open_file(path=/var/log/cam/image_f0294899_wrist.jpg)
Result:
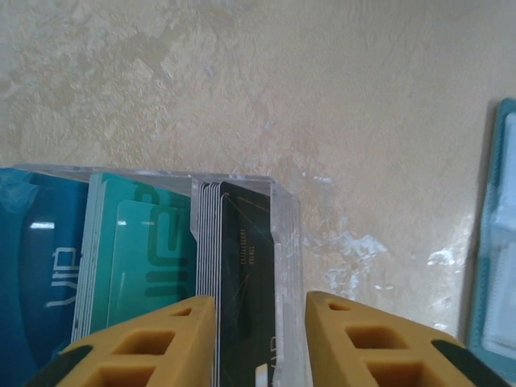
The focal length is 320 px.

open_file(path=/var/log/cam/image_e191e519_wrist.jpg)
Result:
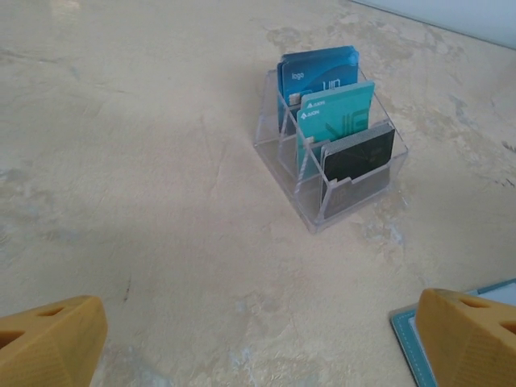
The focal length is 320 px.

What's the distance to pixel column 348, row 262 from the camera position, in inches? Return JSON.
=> {"estimate_in": 9.9}
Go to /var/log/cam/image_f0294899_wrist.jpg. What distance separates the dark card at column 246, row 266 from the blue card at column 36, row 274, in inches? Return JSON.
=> {"estimate_in": 3.0}
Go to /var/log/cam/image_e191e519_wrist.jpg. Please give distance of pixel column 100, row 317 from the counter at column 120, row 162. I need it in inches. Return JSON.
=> {"estimate_in": 6.4}
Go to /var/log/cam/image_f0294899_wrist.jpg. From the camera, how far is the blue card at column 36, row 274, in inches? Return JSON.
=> {"estimate_in": 4.2}
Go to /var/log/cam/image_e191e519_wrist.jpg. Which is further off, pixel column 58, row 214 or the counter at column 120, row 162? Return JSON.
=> {"estimate": "counter at column 120, row 162"}
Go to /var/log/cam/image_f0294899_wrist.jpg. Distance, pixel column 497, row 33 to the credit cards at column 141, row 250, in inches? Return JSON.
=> {"estimate_in": 10.3}
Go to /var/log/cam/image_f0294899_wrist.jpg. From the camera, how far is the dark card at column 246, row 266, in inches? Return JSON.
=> {"estimate_in": 5.1}
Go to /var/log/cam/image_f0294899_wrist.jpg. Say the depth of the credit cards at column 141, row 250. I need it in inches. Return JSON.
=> {"estimate_in": 4.7}
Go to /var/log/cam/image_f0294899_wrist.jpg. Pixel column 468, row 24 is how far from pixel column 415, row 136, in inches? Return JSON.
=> {"estimate_in": 3.7}
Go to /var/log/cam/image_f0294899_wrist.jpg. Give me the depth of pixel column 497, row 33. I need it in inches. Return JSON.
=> {"estimate_in": 8.3}
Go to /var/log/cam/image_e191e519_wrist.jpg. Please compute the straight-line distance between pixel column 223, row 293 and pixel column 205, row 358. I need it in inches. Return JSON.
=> {"estimate_in": 1.6}
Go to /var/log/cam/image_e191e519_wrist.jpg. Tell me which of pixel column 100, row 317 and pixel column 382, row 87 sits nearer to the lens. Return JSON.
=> {"estimate": "pixel column 100, row 317"}
